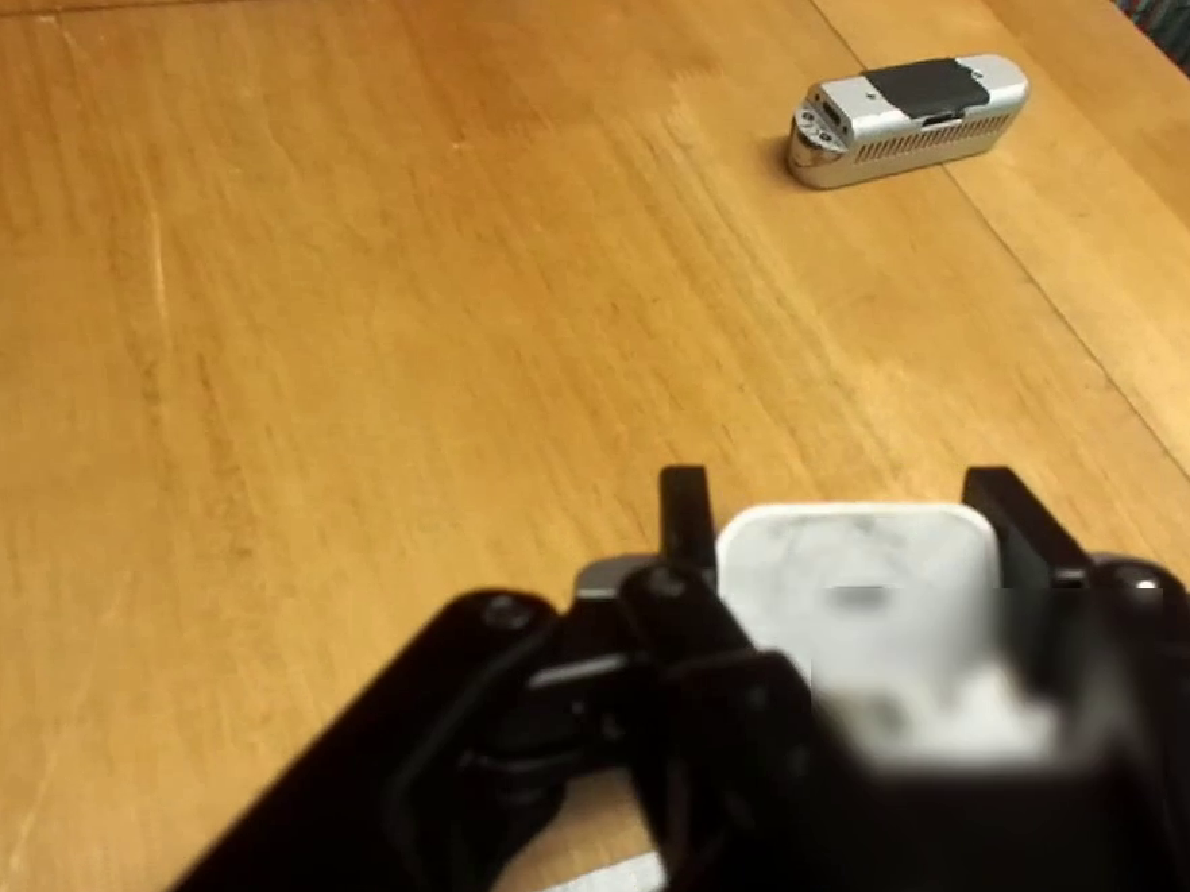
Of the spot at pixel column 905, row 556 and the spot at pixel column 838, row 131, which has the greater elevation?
the spot at pixel column 905, row 556
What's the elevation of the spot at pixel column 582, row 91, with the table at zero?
0.000 m
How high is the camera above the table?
0.192 m
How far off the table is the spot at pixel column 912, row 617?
0.065 m
